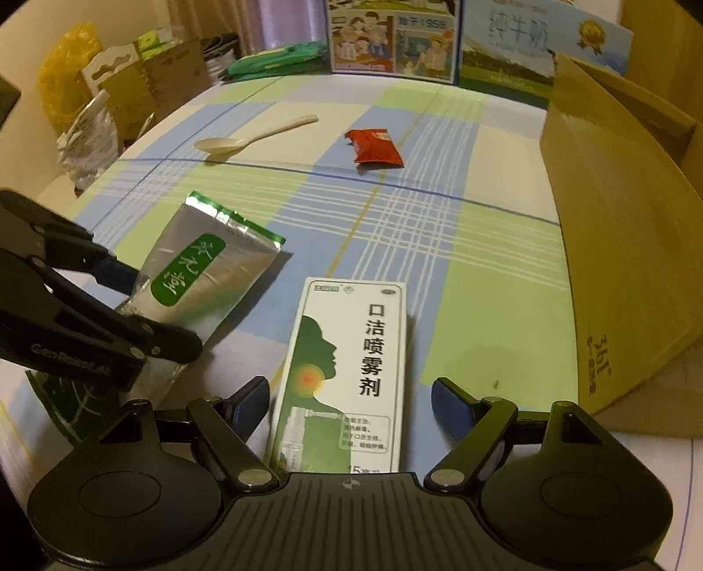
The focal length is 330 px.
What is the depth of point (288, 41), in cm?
118.9
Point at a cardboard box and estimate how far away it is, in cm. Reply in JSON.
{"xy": [338, 415], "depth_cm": 13.1}
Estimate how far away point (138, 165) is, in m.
0.355
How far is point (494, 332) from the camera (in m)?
0.190
